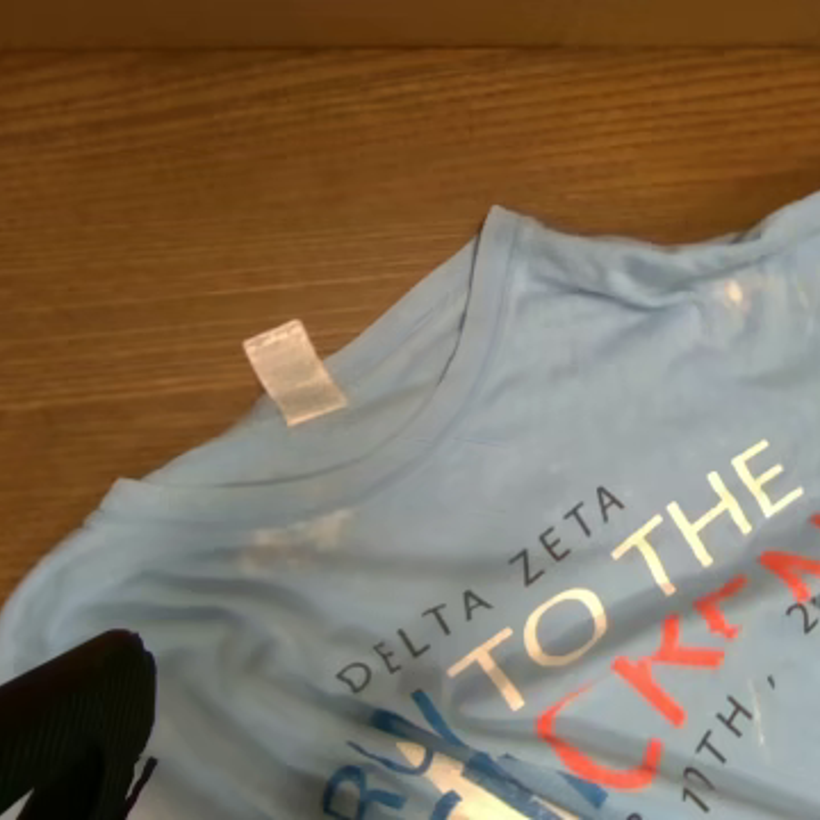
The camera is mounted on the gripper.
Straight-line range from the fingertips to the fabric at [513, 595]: 9.0 in.
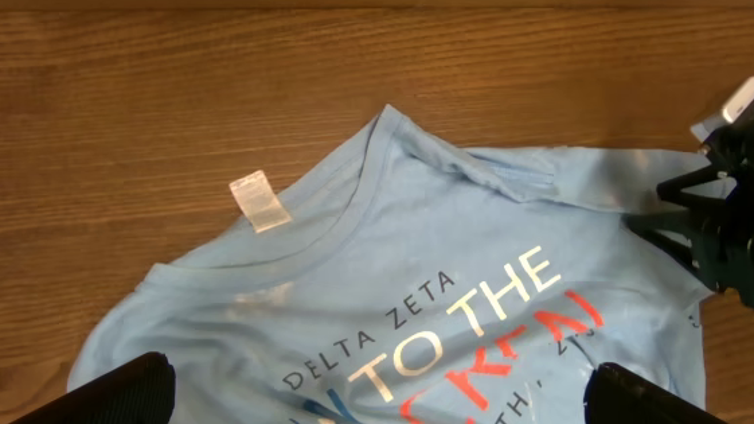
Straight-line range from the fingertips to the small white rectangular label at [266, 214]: 9.6 in.
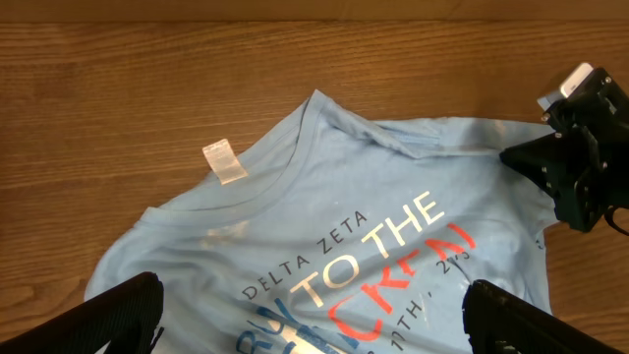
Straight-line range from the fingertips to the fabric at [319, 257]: 9.0 in.
